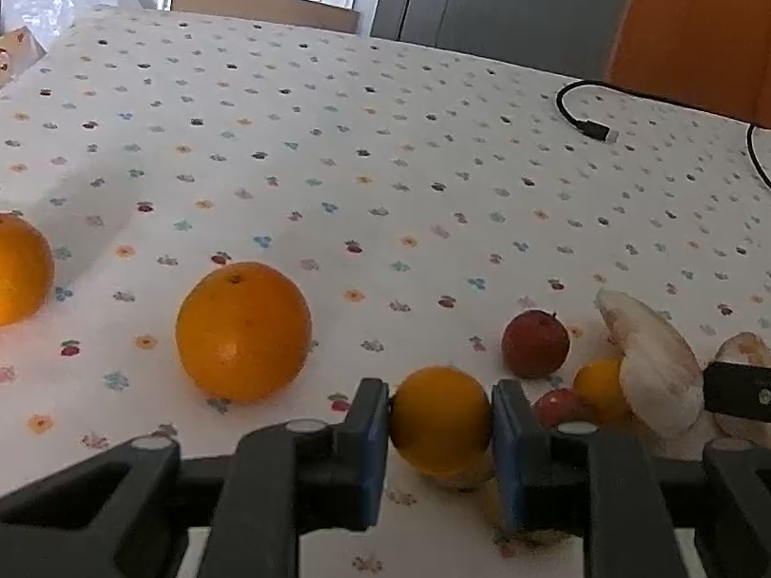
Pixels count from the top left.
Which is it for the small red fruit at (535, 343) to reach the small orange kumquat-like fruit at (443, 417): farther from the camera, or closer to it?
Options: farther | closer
closer
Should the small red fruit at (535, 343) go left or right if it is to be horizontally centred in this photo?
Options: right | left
left
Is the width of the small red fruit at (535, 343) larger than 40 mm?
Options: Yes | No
No
